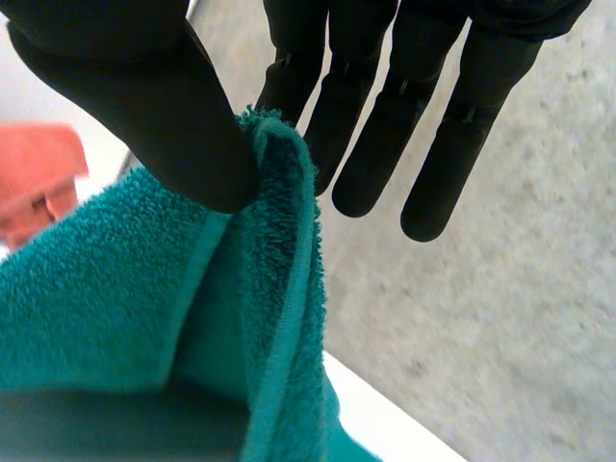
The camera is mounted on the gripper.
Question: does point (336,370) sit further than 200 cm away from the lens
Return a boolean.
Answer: false

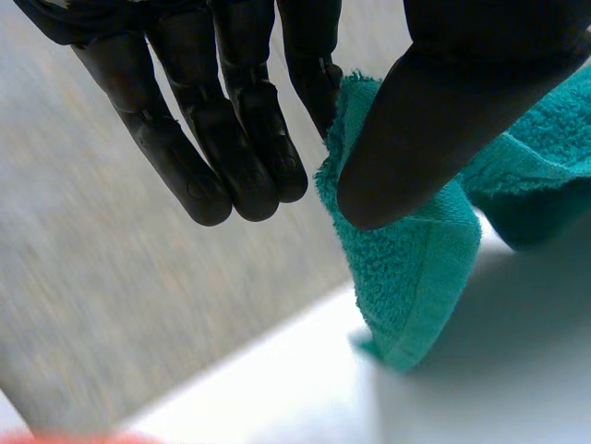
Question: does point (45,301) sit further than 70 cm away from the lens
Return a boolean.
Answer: false

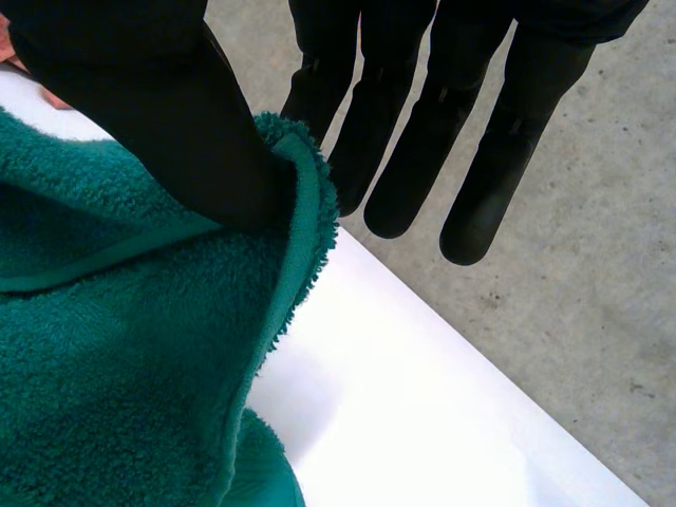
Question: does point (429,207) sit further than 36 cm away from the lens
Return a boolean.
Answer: true

